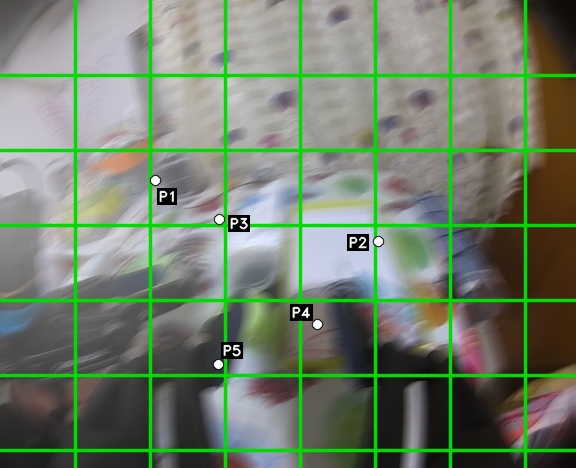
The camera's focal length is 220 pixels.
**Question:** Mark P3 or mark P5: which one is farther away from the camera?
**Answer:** Of mark P3 and mark P5, the one farther from the camera is mark P3.

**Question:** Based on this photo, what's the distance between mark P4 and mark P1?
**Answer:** Going straight from mark P4 to mark P1 covers 928 millimeters.

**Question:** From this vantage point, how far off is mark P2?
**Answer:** The range from the camera to mark P2 is 342 millimeters.

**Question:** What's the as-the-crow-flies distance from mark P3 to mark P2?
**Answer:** Taking depth into account, mark P3 and mark P2 are 330 millimeters apart.

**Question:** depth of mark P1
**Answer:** Mark P1 lies at roughly 816 millimeters from the camera.

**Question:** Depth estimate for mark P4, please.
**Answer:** The distance from the camera to mark P4 is 193 millimeters.

